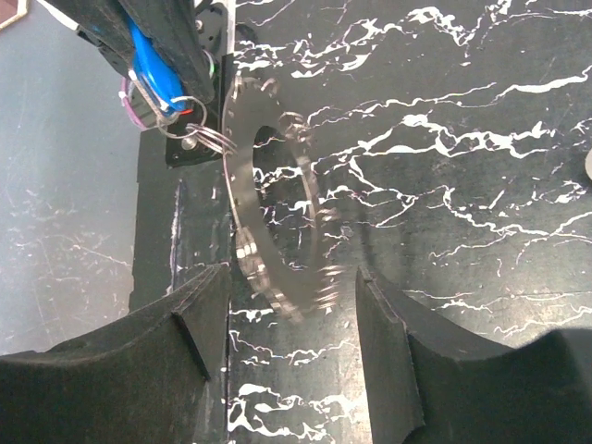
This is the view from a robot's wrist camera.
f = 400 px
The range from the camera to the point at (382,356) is 9.2cm.
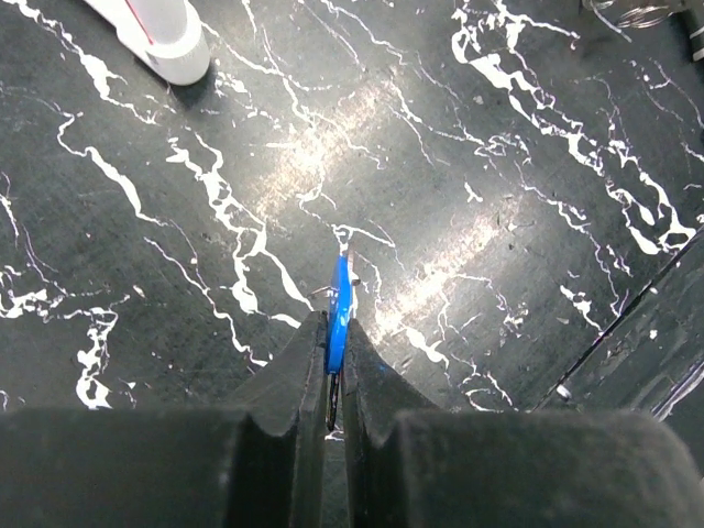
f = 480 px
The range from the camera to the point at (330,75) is 30.3cm.
